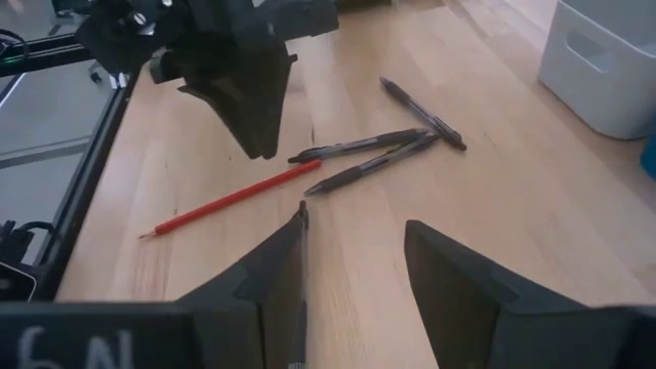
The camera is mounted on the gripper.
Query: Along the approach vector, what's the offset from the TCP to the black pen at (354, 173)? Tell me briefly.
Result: 8 inches forward.
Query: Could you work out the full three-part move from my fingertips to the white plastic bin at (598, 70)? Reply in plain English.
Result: To get to the white plastic bin: 9 inches right, 2 inches up and 8 inches forward.
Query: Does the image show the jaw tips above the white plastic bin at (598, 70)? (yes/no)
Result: No.
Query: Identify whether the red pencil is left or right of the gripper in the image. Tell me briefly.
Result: Left, I think.
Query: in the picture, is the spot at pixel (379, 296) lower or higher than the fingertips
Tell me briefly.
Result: The spot at pixel (379, 296) is lower in the picture.
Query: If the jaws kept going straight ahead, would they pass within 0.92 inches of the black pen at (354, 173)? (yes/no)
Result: no
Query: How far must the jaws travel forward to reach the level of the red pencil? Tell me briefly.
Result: 8 inches forward.
